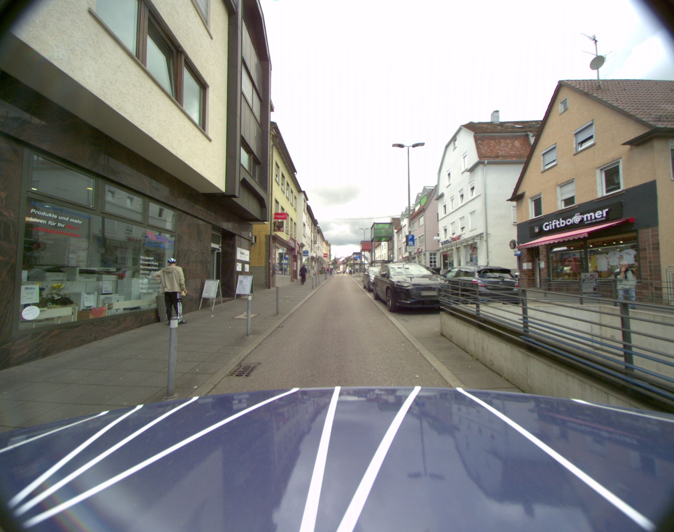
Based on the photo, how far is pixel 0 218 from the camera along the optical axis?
3295mm

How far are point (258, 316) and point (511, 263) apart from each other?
21.3m

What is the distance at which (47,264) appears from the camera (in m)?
5.18

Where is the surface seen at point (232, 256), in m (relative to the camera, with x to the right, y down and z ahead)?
(-4.70, -0.55, 10.51)

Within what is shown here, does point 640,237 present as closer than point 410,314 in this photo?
No

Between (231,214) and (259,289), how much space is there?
646cm

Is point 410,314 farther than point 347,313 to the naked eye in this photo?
No

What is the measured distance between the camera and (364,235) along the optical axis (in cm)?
4139

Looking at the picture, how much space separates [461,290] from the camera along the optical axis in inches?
186

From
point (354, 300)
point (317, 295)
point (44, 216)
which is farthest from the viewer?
point (317, 295)

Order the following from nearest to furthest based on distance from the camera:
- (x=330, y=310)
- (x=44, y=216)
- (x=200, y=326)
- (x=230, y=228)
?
1. (x=44, y=216)
2. (x=200, y=326)
3. (x=330, y=310)
4. (x=230, y=228)

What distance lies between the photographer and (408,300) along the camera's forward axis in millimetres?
6874

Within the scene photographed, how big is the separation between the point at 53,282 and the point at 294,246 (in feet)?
57.5

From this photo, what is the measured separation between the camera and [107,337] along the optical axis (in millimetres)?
4776

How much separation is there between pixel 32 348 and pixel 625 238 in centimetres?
2022

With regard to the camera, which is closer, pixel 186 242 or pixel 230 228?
pixel 186 242

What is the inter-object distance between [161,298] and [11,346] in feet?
7.93

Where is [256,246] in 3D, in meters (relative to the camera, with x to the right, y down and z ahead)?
(-5.32, -1.42, 15.37)

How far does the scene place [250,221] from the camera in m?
11.1

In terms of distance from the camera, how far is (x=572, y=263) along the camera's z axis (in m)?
13.3

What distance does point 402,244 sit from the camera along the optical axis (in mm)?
48908

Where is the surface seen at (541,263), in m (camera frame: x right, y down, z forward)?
(12.43, -0.30, 14.46)

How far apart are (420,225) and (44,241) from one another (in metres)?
38.4
